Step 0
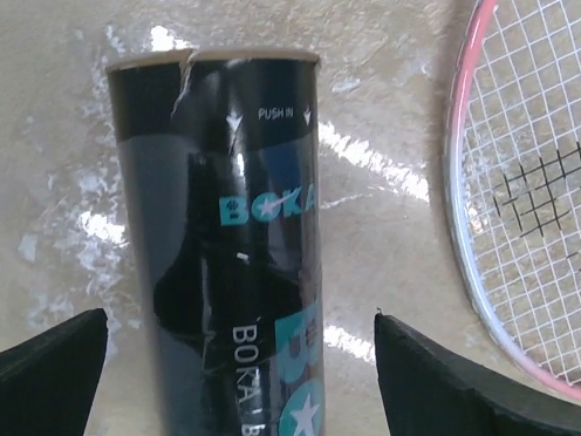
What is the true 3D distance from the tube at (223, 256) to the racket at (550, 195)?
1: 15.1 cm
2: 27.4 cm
1
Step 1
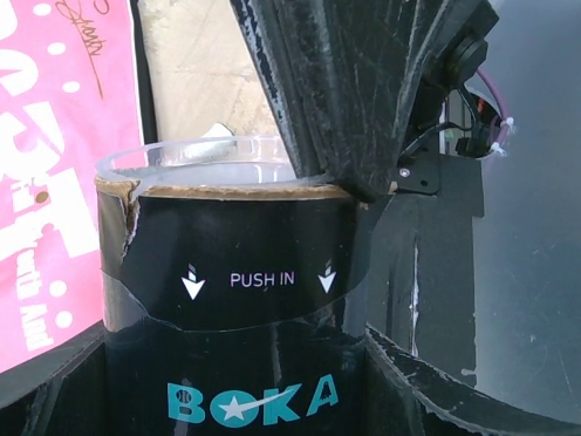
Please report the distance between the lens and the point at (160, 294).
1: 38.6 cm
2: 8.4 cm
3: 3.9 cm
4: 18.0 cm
2
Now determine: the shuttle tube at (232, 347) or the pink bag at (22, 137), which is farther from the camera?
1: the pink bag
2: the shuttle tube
1
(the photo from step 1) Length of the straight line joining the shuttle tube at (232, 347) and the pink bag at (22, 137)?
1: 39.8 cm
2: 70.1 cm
1
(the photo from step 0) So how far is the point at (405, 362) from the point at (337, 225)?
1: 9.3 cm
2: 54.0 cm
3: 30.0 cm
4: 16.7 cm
1
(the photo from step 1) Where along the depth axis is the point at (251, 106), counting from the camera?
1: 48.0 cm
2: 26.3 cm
1
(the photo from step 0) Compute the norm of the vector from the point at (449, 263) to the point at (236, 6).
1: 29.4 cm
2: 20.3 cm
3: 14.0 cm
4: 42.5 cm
3
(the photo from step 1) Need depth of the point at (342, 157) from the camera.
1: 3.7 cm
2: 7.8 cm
2
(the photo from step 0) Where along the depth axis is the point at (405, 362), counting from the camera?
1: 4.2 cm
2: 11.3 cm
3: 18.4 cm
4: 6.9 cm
2
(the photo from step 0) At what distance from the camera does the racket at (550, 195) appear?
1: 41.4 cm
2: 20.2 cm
2
